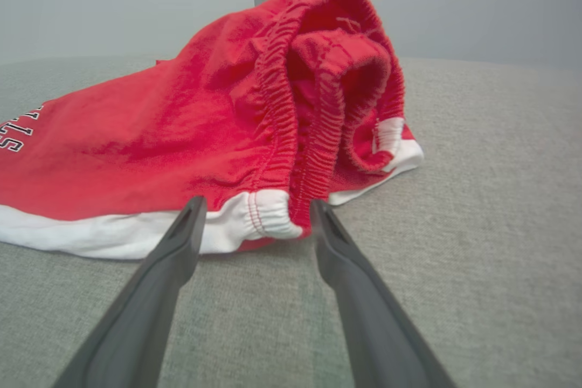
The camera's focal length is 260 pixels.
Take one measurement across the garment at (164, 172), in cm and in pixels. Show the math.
True size ≈ 23.4 cm
Opposite edges: (12, 244), (399, 63)
Size in the image = √((399 − 12)² + (244 − 63)²) = 427 px
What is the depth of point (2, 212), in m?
0.162
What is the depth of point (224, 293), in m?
0.121
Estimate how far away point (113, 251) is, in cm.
13.5
